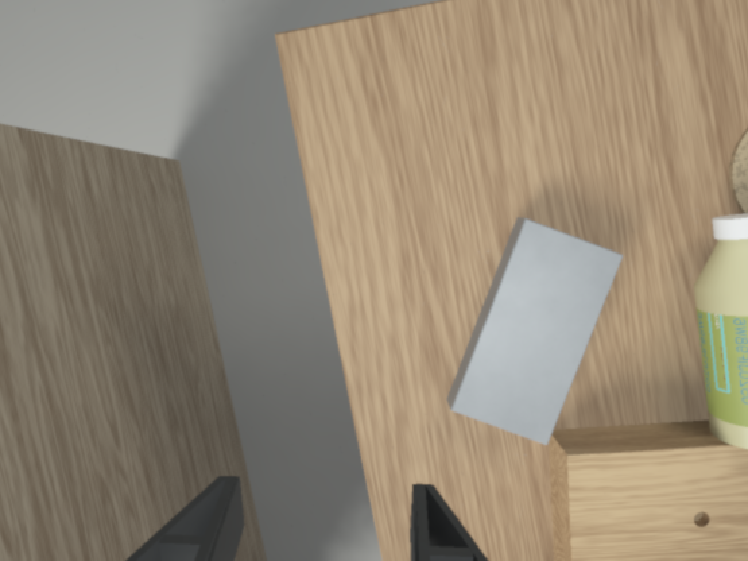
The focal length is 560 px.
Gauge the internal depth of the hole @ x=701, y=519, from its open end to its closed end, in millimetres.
Around 8 mm.

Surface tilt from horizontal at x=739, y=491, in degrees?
Around 0 degrees.

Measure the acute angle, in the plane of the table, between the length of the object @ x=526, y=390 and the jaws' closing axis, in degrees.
Around 71 degrees.

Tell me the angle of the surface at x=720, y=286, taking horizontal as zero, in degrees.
Around 66 degrees.

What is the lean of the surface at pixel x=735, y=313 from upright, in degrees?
Around 44 degrees.

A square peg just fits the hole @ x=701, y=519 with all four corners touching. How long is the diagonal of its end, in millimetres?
Around 11 mm.

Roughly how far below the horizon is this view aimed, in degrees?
Around 82 degrees.

